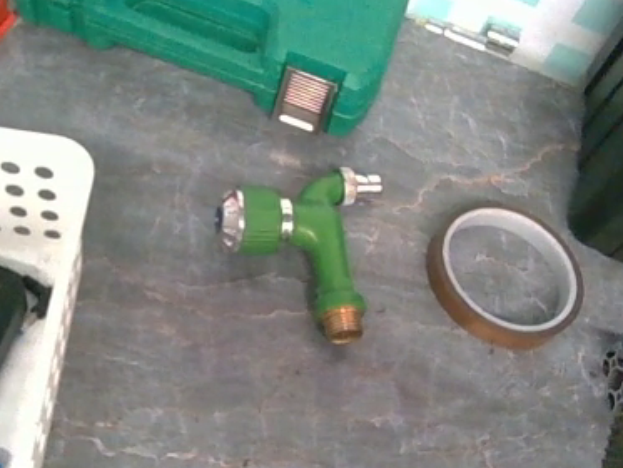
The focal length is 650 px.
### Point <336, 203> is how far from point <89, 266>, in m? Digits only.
0.143

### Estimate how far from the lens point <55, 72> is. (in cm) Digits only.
41.9

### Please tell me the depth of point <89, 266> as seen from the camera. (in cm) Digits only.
34.8

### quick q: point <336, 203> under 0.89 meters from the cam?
yes

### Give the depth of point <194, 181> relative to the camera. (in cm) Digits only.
39.3

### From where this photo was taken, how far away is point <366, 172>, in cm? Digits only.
42.6

